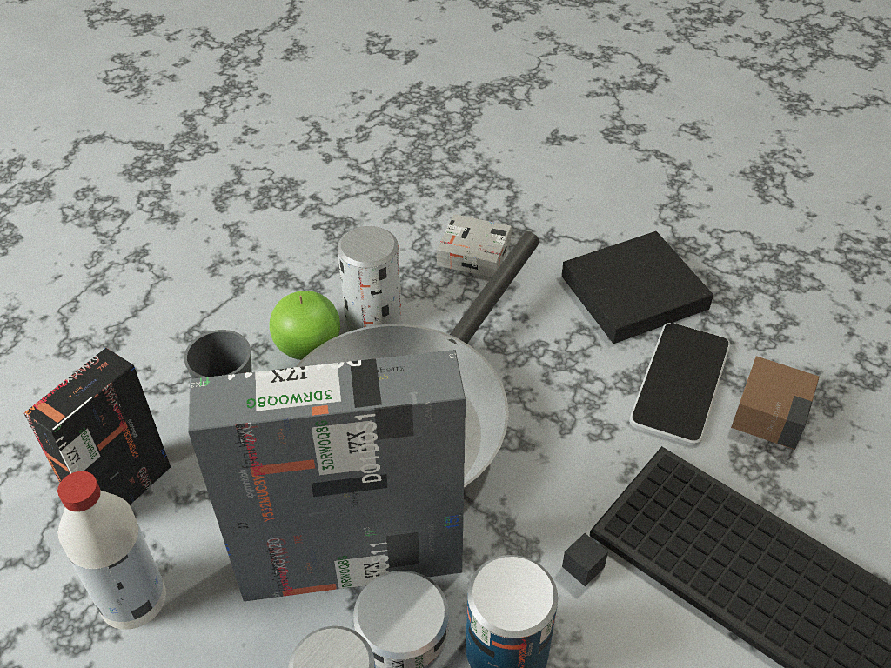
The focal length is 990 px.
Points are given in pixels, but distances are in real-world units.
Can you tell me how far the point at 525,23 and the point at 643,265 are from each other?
1.973 feet

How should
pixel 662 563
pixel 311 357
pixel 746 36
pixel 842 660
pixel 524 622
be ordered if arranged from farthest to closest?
pixel 746 36, pixel 311 357, pixel 662 563, pixel 842 660, pixel 524 622

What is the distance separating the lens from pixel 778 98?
1463 millimetres

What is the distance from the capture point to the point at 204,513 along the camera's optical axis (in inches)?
38.92

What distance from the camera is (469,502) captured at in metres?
0.996

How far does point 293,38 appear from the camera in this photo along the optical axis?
62.09 inches

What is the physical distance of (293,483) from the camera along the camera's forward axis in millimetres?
795

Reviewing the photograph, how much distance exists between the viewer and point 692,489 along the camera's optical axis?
986 mm

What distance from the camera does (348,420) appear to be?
74.6 cm

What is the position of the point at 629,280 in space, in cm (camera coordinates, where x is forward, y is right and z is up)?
(117.1, 21.7, 6.3)

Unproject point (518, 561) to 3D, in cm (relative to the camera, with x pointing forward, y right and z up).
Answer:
(82.9, 6.1, -19.0)

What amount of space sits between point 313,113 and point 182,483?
643mm

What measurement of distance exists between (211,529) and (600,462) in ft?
1.308

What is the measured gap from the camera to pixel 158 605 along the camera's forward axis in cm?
91.3

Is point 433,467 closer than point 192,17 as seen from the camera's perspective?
Yes

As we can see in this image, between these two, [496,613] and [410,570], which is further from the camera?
[410,570]

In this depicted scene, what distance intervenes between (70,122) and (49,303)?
0.370 metres
